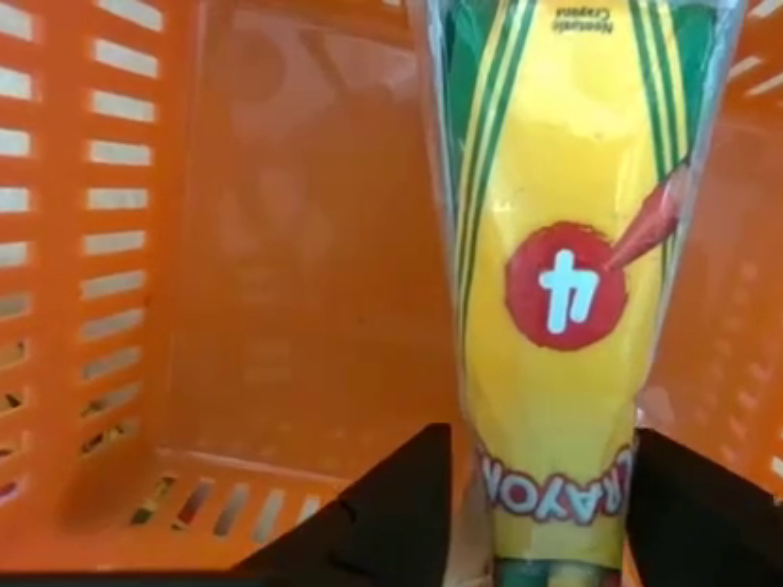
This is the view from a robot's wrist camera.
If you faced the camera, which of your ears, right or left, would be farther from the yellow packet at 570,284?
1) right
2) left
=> 1)
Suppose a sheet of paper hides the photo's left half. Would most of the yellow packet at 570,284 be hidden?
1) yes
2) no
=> 2)
